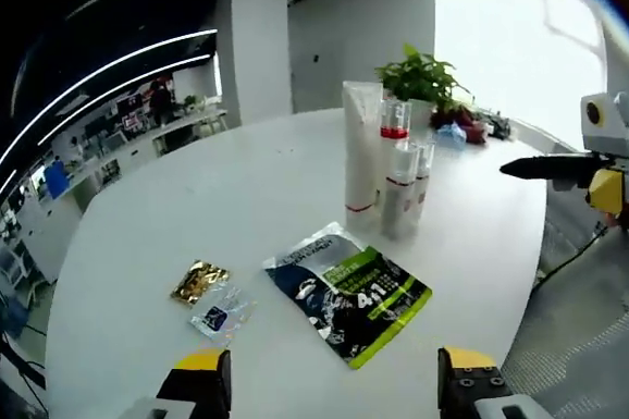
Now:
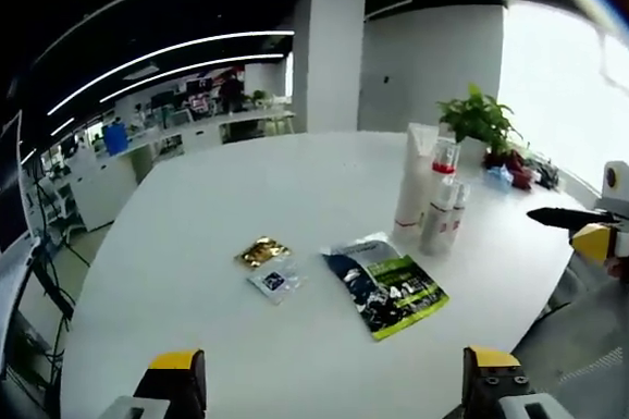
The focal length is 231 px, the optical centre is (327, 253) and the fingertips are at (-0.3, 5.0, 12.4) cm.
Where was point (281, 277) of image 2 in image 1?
[222, 311]
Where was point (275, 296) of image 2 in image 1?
[220, 338]
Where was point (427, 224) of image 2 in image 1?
[386, 204]
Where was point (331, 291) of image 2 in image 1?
[284, 315]
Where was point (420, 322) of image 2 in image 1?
[403, 331]
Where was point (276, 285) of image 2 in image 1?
[220, 323]
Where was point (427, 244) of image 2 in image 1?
[390, 227]
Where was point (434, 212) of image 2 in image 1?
[394, 188]
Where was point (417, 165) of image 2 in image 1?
[361, 133]
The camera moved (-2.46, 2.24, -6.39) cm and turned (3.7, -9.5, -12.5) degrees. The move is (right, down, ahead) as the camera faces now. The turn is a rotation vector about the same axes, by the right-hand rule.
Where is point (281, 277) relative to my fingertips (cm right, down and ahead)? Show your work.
Match in image 1: (222, 311)
Lens distortion: too large to triangulate
Depth by eye: about 29.8 cm
Right of the camera: about -6.1 cm
Down from the camera: about 3.2 cm
From the fingertips = (right, down, depth) - fingertips = (-6.1, 3.2, 29.8) - (-0.3, 5.0, 12.4) = (-5.8, -1.8, 17.4) cm
Between the fingers? no
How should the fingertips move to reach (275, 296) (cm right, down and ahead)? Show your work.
Match in image 1: (220, 338)
Lens distortion: too large to triangulate
Depth by eye: about 27.4 cm
Right of the camera: about -6.3 cm
Down from the camera: about 5.3 cm
From the fingertips = (right, down, depth) - fingertips = (-6.3, 5.3, 27.4) - (-0.3, 5.0, 12.4) = (-6.0, 0.3, 15.0) cm
Between the fingers? no
